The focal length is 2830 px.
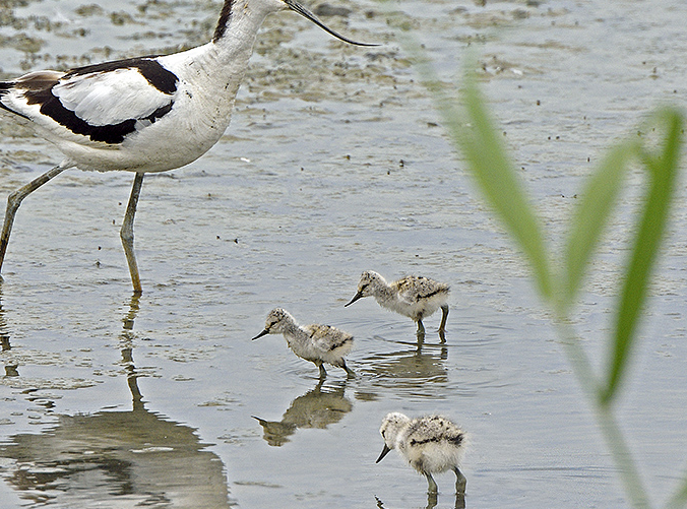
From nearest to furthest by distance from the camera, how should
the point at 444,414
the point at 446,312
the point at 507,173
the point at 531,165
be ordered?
the point at 507,173 → the point at 444,414 → the point at 446,312 → the point at 531,165

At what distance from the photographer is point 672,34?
26468mm

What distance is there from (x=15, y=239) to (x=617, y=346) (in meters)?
15.3

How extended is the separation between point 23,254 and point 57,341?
2.72 metres

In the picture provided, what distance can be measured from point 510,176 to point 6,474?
9.03 m

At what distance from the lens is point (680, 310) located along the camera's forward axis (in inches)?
606

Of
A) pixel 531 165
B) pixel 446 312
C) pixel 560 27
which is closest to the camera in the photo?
pixel 446 312

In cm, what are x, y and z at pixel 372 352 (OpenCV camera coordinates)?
(15, 52, 1511)

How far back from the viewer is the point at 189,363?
46.7 ft

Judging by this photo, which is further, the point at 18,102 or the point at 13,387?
the point at 18,102

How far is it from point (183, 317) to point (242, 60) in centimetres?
168

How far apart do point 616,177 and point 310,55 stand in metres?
22.8

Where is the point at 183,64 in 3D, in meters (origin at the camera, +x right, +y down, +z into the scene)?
(-0.91, -1.08, 16.09)

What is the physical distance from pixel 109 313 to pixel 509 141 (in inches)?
253

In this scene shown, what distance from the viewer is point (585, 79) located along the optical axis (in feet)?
79.4

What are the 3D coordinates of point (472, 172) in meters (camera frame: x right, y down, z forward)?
(0.12, -0.08, 2.71)

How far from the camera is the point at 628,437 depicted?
12.4m

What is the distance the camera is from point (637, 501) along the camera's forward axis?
315 cm

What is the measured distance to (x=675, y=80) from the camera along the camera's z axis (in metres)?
24.0

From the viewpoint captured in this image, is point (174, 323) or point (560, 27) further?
point (560, 27)

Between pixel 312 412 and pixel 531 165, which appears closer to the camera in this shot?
pixel 312 412

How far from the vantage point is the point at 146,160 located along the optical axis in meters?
16.2

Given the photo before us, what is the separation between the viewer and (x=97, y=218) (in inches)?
736
